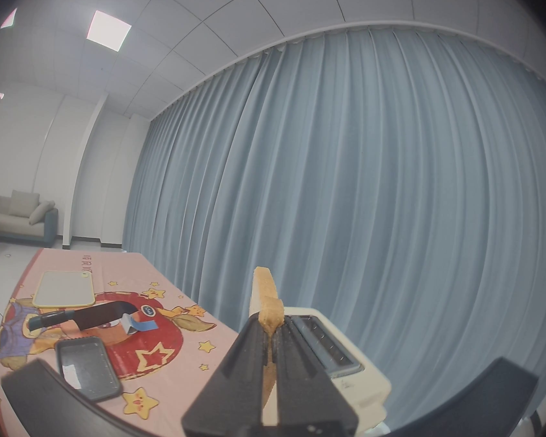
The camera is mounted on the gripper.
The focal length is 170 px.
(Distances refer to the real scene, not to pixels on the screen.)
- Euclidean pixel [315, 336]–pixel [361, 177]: 74.7 centimeters
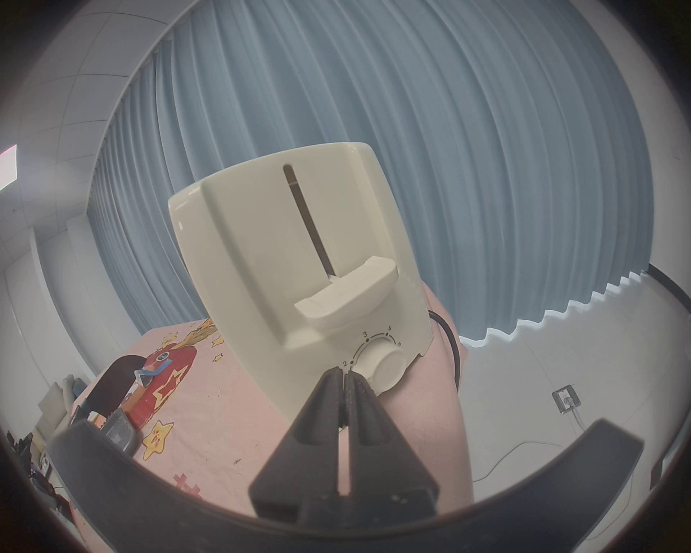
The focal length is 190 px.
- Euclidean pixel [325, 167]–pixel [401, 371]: 11.9 centimeters
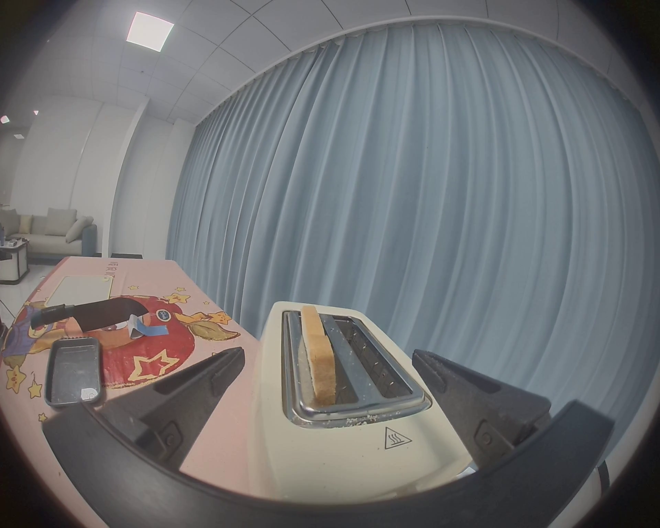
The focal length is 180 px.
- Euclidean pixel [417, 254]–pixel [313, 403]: 67.0 centimeters
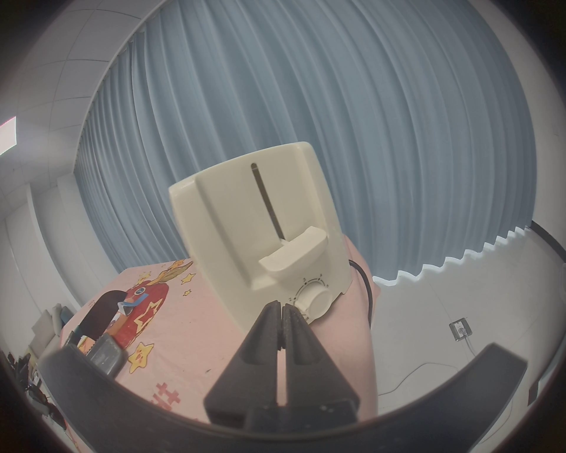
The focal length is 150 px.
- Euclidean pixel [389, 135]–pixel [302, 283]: 78.9 centimeters
